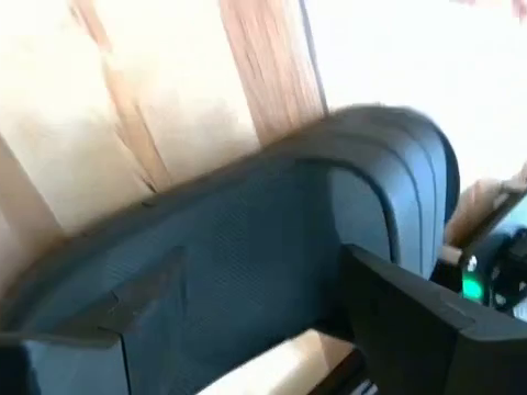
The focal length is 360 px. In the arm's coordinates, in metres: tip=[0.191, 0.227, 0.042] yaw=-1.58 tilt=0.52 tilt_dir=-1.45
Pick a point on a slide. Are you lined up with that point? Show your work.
Slide: at (240, 252)
Going straight down, the gripper lands at: (232, 231)
Error right in the image ≈ 0.002 m
Error up in the image ≈ -0.008 m
Image right, in the arm's axes = (cos(yaw), sin(yaw)) = (cos(-1.58), sin(-1.58)) = (-0.009, -1.000)
Image up, in the arm's axes = (-sin(yaw), cos(yaw)) = (1.000, -0.009)
Move = error right × image right + error up × image up = 0.002 × (-0.009, -1.000) + (-0.008) × (1.000, -0.009) = (-0.008, -0.002) m
Goal = tip + move = (0.191, 0.227) + (-0.008, -0.002) = (0.183, 0.225) m
Distance to move = √((-0.008)² + (-0.002)²) = 0.008 m
Lined up (within 0.02 m)? 0.008 < 0.02, so yes
